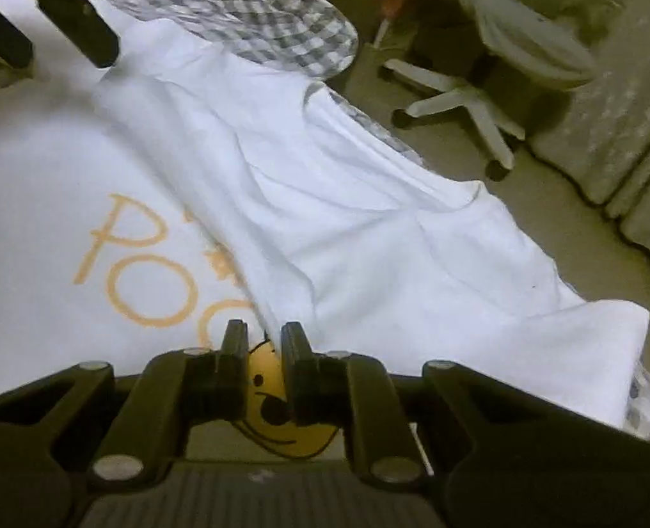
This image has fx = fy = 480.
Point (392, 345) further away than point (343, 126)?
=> nope
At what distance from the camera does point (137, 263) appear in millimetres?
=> 182
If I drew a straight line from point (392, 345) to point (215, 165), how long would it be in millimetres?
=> 119
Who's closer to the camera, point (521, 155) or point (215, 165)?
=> point (215, 165)
